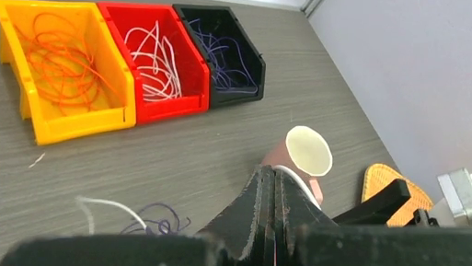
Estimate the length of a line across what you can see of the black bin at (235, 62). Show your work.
Physical size ≈ 18.3 cm
Edges: (208, 5), (243, 101)
Apparent size = sqrt((243 - 208)^2 + (101 - 5)^2) = 102 px
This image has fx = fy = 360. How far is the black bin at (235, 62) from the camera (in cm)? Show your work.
Distance from the camera = focal length * physical size / apparent size = 360 * 18.3 / 102 = 64.6 cm
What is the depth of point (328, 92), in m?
0.84
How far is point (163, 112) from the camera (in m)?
0.52
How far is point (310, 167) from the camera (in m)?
0.55
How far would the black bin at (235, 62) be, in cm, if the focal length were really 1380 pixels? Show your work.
Distance from the camera = focal length * physical size / apparent size = 1380 * 18.3 / 102 = 247.6 cm
